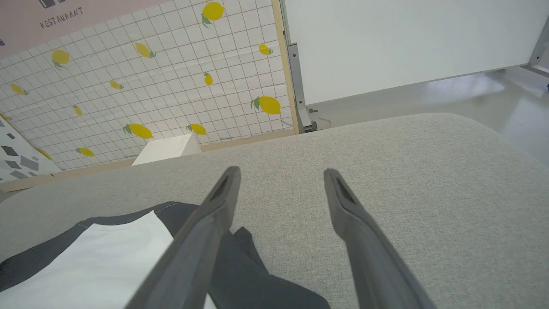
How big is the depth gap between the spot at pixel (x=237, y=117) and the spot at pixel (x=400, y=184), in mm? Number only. 644
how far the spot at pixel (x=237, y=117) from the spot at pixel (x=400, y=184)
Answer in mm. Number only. 745
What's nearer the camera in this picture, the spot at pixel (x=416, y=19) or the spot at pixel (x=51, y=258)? spot at pixel (x=51, y=258)
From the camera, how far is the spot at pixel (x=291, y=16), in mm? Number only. 838
